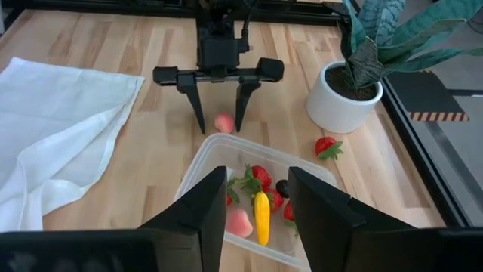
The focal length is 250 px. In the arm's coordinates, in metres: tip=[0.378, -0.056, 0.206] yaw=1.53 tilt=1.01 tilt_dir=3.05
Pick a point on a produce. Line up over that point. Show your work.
Produce: at (327, 146)
Going straight down, the gripper lands at: (233, 264)
Offset right in the image ~ 0.135 m
Offset up in the image ~ 0.156 m
Image right, in the arm's axes = (cos(yaw), sin(yaw)) = (cos(1.53), sin(1.53)) = (0.041, 0.999)
Image up, in the arm's axes = (-sin(yaw), cos(yaw)) = (-0.999, 0.041)
Move = offset right * image right + offset up * image up = 0.135 * (0.041, 0.999) + 0.156 * (-0.999, 0.041) = (-0.150, 0.141) m
Goal = tip + move = (0.378, -0.056) + (-0.150, 0.141) = (0.228, 0.085) m
Length of the move = sqrt((-0.150)**2 + 0.141**2) = 0.206 m
Lined up already (within 0.02 m)? 0.206 >= 0.02, so no
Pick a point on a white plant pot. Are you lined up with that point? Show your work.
White plant pot: at (337, 112)
Going straight down, the gripper lands at: (233, 264)
Offset right in the image ~ 0.154 m
Offset up in the image ~ 0.204 m
Image right, in the arm's axes = (cos(yaw), sin(yaw)) = (cos(1.53), sin(1.53)) = (0.041, 0.999)
Image up, in the arm's axes = (-sin(yaw), cos(yaw)) = (-0.999, 0.041)
Move = offset right * image right + offset up * image up = 0.154 * (0.041, 0.999) + 0.204 * (-0.999, 0.041) = (-0.197, 0.162) m
Goal = tip + move = (0.378, -0.056) + (-0.197, 0.162) = (0.181, 0.106) m
Length of the move = sqrt((-0.197)**2 + 0.162**2) = 0.255 m
Lined up (within 0.02 m)? 0.255 >= 0.02, so no
